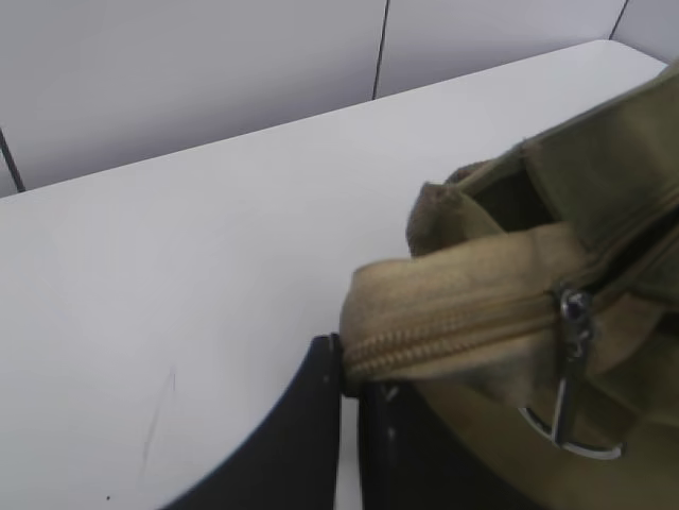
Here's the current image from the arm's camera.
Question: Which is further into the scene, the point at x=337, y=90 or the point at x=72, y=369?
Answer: the point at x=337, y=90

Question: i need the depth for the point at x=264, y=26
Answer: 467 mm

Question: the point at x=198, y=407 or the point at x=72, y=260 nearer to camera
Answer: the point at x=198, y=407

